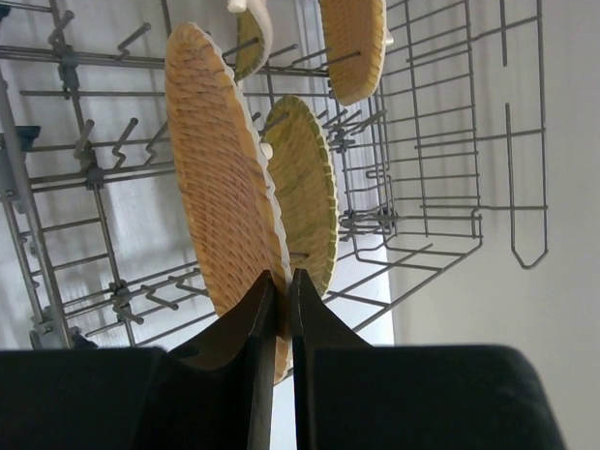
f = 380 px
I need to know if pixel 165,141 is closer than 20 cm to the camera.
No
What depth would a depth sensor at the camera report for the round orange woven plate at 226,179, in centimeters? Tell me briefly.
18.4 cm or so.
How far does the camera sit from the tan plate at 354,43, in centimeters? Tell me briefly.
Looks like 34.8 cm.
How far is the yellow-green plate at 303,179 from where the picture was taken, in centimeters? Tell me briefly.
About 32.5 cm.
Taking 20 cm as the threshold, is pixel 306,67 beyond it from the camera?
Yes
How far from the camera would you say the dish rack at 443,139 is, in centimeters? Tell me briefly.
52.1 cm, roughly.
